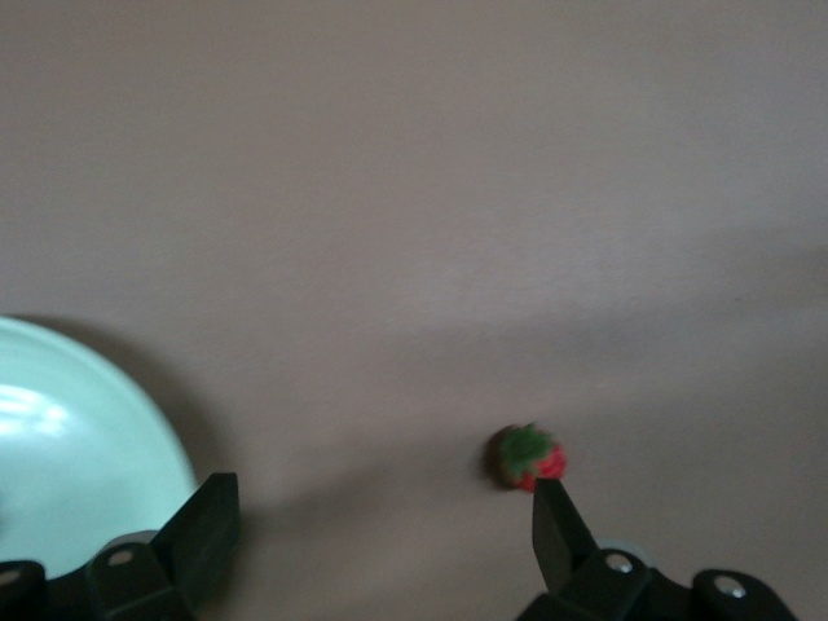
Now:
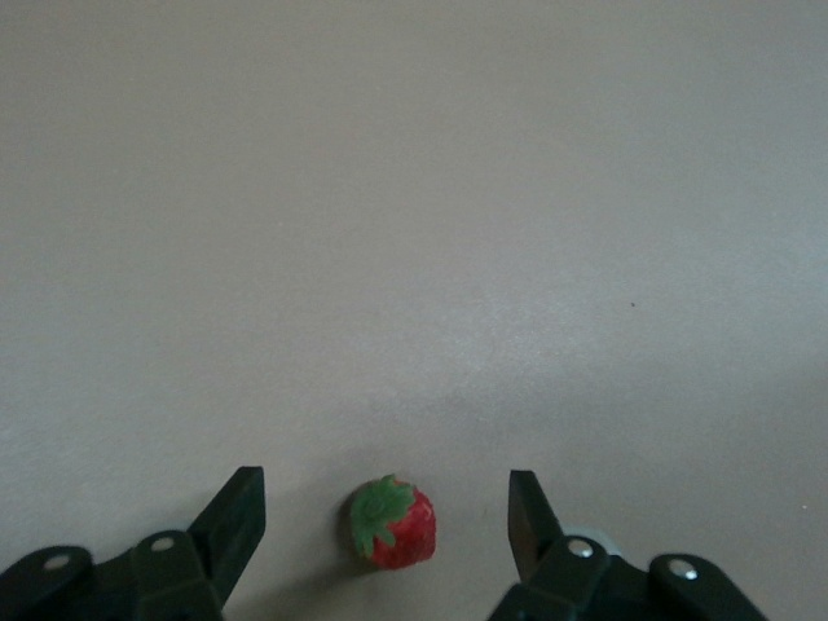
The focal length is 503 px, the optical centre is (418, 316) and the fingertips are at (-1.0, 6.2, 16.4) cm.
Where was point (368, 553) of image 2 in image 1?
[517, 480]
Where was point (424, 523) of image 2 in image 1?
[560, 463]
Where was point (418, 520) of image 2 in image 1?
[556, 461]
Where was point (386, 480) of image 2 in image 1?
[529, 427]
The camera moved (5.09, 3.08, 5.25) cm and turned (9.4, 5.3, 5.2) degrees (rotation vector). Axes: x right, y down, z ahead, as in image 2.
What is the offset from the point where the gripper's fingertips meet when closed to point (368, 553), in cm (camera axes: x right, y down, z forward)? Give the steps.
Same point in image 1: (517, 480)
Lens distortion: small
Corrected for the turn = (517, 480) rotated by (-9.4, -5.3, -5.2) degrees = (493, 565)
Disparity in x = 493 − 368 = 125 px
Pixels from centre = 493 − 418 = 75 px
Depth = (focal length × move right − pixels from centre × move ahead) / disparity = (503 × 5.09 − 75 × 5.25) / 125 = (2560.27 − 393.75) / 125 = 2166.52 / 125 = 17.3 cm
Right of the camera = (x − centre x) × depth / focal length = (368 − 418) × 17.3 / 503 = -1.7 cm
Down from the camera = (y − centre y) × depth / focal length = (553 − 316) × 17.3 / 503 = 8.2 cm
Offset = (right, down, depth) − fingertips = (-1.7, 8.2, 17.3) − (-1.0, 6.2, 16.4) = (-0.7, 2.0, 0.9) cm
Between the fingers? no
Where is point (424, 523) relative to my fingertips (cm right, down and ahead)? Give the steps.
Same point in image 1: (560, 463)
Lens distortion: small
Corrected for the turn = (560, 463) rotated by (-9.4, -5.3, -5.2) degrees = (535, 541)
Disparity in x = 535 − 424 = 111 px
Pixels from centre = 535 − 418 = 117 px
Depth = (focal length × move right − pixels from centre × move ahead) / disparity = (503 × 5.09 − 117 × 5.25) / 111 = (2560.27 − 614.25) / 111 = 1946.02 / 111 = 17.5 cm
Right of the camera = (x − centre x) × depth / focal length = (424 − 418) × 17.5 / 503 = 0.2 cm
Down from the camera = (y − centre y) × depth / focal length = (523 − 316) × 17.5 / 503 = 7.2 cm
Offset = (right, down, depth) − fingertips = (0.2, 7.2, 17.5) − (-1.0, 6.2, 16.4) = (1.2, 1.0, 1.1) cm
Between the fingers? maybe
